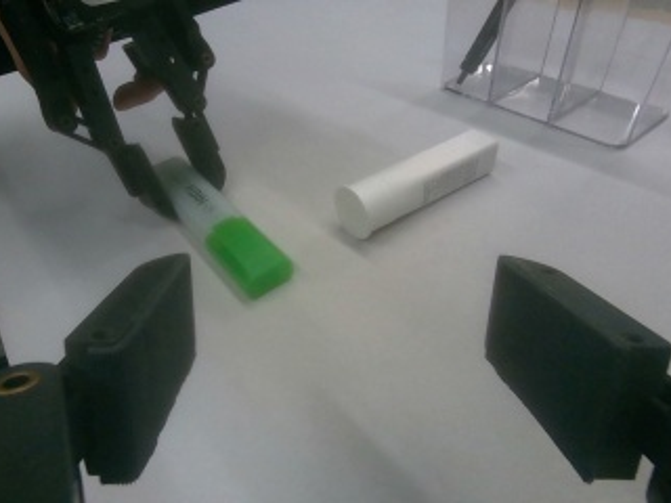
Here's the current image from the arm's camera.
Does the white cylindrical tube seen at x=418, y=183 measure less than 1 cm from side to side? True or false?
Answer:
false
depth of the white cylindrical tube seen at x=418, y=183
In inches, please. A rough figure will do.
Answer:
8
